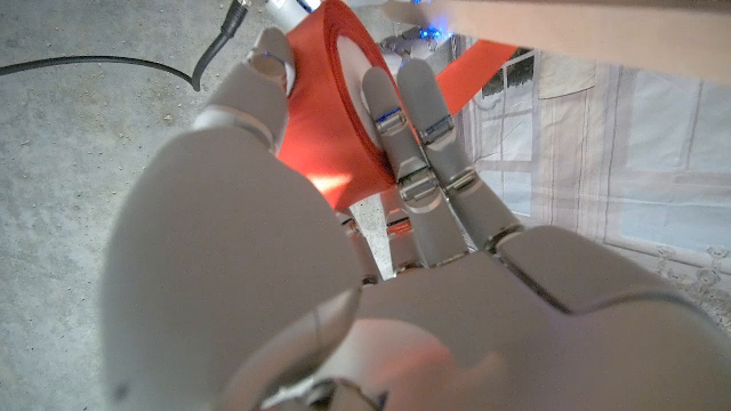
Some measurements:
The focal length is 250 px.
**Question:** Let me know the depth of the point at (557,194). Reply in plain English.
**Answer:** Roughly 605 mm from the viewpoint.

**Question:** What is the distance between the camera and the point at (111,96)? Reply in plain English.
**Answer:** Estimated at 602 mm.

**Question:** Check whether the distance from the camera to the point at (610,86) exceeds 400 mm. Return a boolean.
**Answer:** true

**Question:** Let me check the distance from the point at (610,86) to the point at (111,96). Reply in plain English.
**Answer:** Somewhere around 1069 mm.

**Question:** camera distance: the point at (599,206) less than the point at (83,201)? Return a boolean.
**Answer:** true

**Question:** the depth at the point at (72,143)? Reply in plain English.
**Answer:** Looks like 591 mm.

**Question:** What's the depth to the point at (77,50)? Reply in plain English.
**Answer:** It's roughly 580 mm from the lens.

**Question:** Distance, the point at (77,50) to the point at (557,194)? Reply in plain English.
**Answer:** Roughly 1155 mm.

